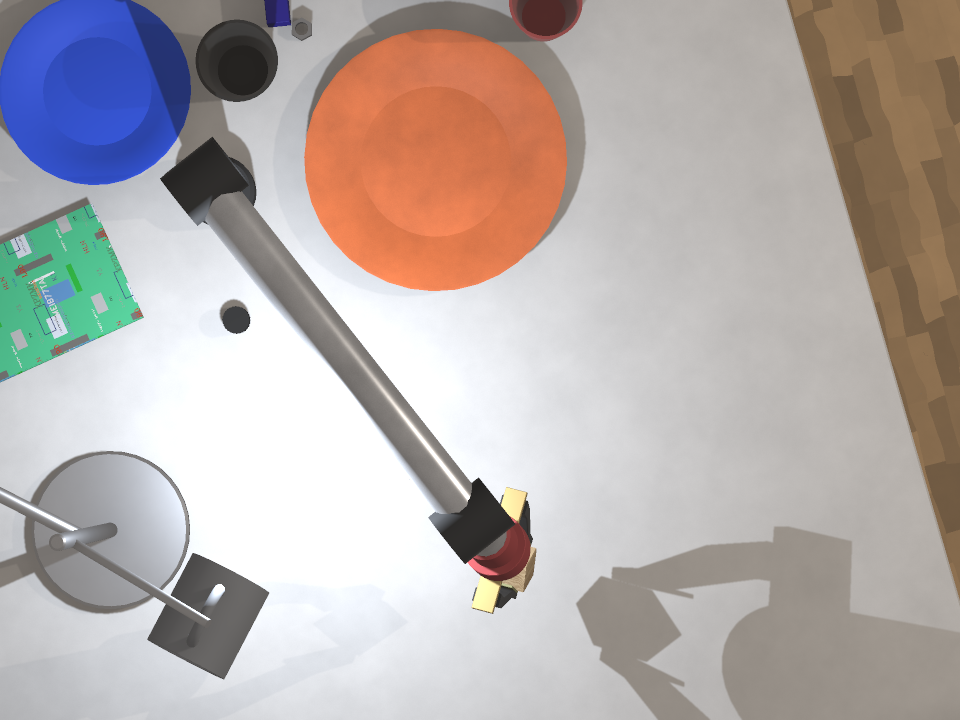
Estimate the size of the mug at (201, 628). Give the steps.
Real size: about 8.8 cm
Endpoints: (185, 660), (232, 571)
Size in the image = sqrt((232 - 185)^2 + (660 - 571)^2) = 101 px
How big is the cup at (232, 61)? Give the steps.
Real size: about 8.1 cm
Endpoints: (195, 61), (277, 61)
Size in the image = 277 - 195 = 82 px
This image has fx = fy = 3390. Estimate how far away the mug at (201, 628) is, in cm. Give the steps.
Depth = focal length * real size / size in the image = 3390 * 8.8 / 101 = 295.4 cm
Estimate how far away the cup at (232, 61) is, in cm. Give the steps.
Depth = focal length * real size / size in the image = 3390 * 8.1 / 82 = 334.9 cm
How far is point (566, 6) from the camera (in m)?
3.31
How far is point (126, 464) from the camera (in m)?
3.31
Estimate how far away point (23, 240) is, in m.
3.32
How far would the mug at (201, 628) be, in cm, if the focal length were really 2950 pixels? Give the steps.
Depth = focal length * real size / size in the image = 2950 * 8.8 / 101 = 257.0 cm
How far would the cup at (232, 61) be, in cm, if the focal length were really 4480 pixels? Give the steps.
Depth = focal length * real size / size in the image = 4480 * 8.1 / 82 = 442.5 cm
